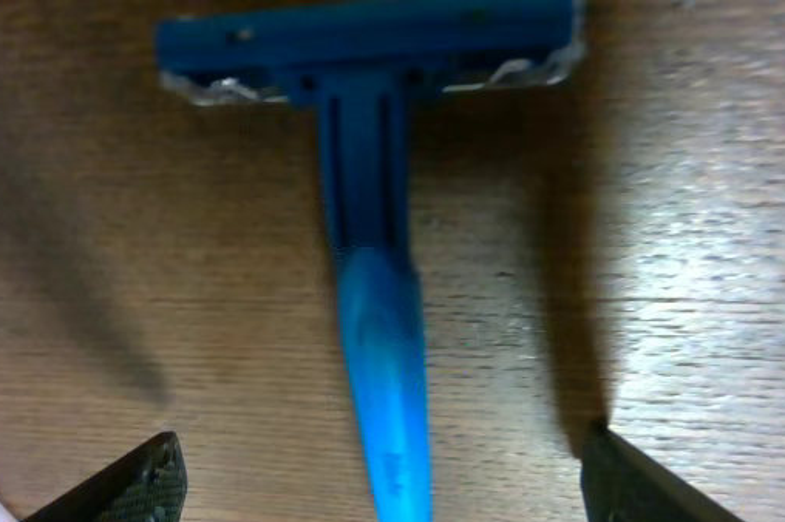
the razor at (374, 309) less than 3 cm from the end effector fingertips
no

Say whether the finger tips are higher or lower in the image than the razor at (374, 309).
lower

